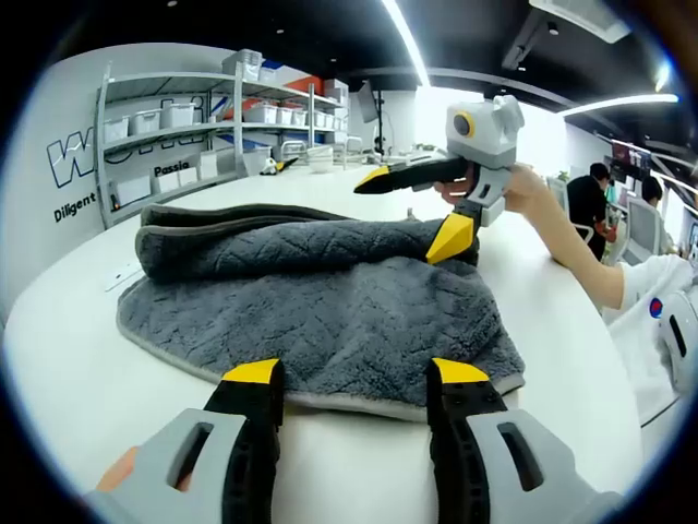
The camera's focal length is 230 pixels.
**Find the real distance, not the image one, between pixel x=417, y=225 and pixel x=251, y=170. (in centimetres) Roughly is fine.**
230 centimetres

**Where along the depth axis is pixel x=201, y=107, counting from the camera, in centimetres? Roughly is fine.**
185 centimetres

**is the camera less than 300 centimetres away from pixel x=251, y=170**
yes

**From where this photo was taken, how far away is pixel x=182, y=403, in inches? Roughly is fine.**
3 inches

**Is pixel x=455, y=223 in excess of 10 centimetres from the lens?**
yes

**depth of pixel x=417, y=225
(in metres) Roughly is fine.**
0.19 metres

